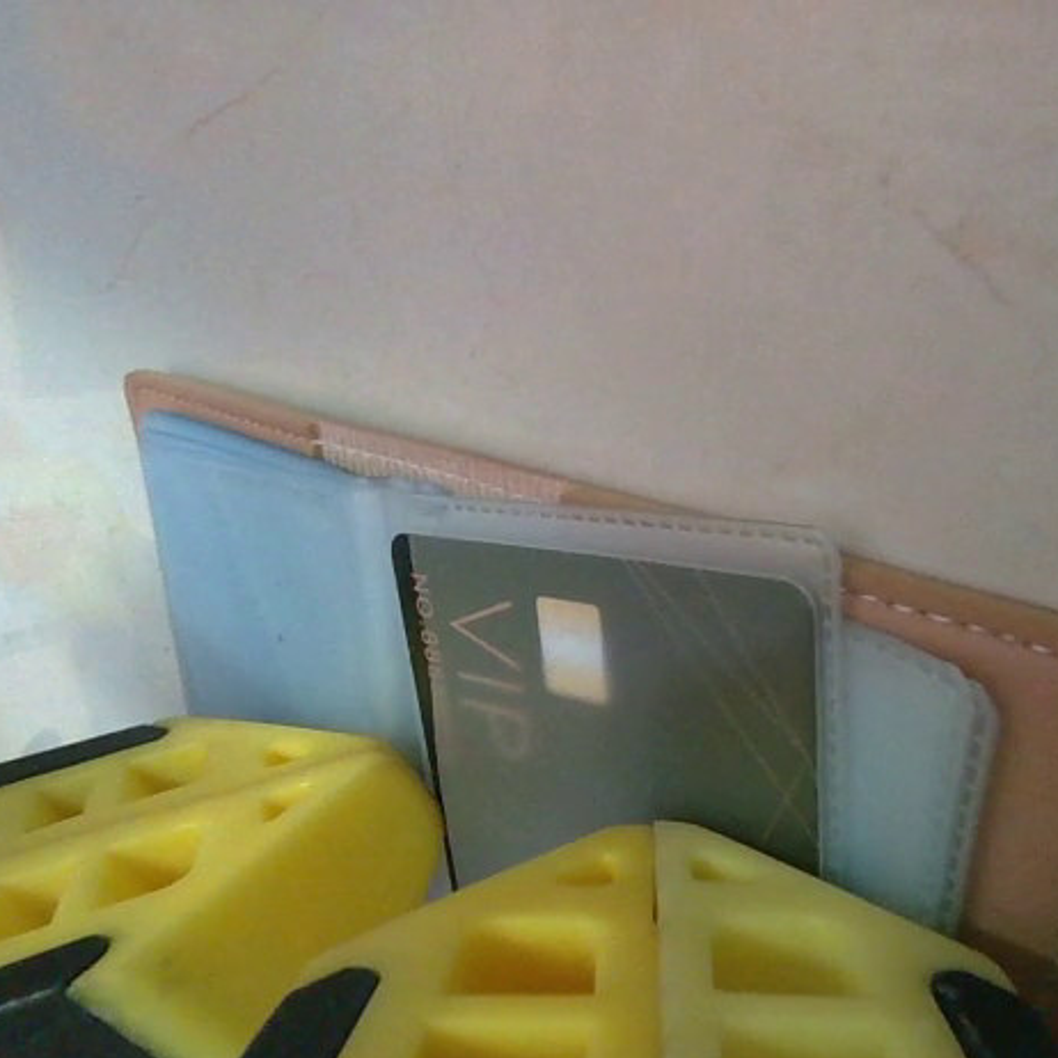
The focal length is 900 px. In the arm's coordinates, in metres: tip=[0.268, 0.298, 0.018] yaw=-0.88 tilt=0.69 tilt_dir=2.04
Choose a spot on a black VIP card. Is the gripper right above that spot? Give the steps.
Black VIP card: pixel (598, 692)
Spot straight below the gripper: (692, 842)
Gap right in the picture ≈ -0.008 m
Gap up in the picture ≈ 0.018 m
Picture right, in the arm's axes = (cos(yaw), sin(yaw)) = (cos(-0.88), sin(-0.88)) = (0.637, -0.771)
Picture up, in the arm's axes = (-sin(yaw), cos(yaw)) = (0.771, 0.637)
Move = gap right × picture right + gap up × picture up = -0.008 × (0.637, -0.771) + 0.018 × (0.771, 0.637) = (0.009, 0.018) m
Goal = tip + move = (0.268, 0.298) + (0.009, 0.018) = (0.277, 0.316) m
Distance to move = √(0.009² + 0.018²) = 0.02012 m
Lined up (within 0.02 m)? 0.02012 ≥ 0.02, so no
